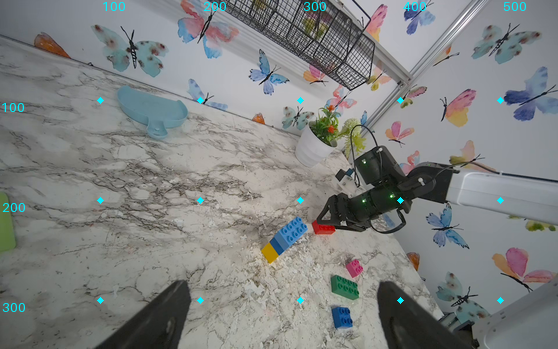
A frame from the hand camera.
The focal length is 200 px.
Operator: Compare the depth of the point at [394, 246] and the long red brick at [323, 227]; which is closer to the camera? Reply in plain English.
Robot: The long red brick at [323, 227] is nearer the lens.
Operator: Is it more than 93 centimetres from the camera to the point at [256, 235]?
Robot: No.
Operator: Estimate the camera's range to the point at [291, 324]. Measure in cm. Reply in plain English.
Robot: The point at [291, 324] sits about 35.3 centimetres away.
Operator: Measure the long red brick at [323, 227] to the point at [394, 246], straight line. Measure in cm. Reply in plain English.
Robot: That's roughly 36.5 centimetres.
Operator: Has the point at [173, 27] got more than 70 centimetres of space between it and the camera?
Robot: No.
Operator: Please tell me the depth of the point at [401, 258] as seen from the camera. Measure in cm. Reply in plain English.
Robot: The depth is 67.1 centimetres.
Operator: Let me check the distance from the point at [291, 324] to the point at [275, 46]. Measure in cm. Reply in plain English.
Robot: It's about 68.6 centimetres.
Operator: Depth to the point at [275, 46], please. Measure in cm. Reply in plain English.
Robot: I'd estimate 61.5 centimetres.
